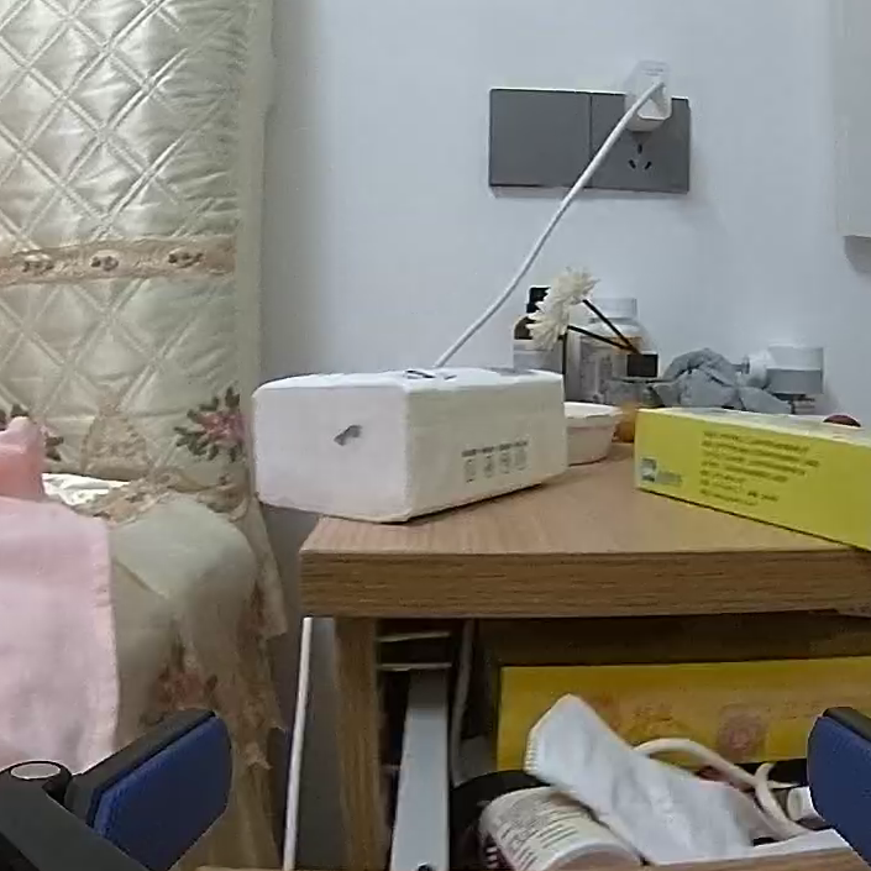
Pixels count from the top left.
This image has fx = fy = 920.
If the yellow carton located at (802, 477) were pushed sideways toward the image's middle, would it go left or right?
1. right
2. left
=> 2.
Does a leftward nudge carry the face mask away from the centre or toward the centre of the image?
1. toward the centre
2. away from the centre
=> 1.
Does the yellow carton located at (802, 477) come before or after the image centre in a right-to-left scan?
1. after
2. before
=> 2.
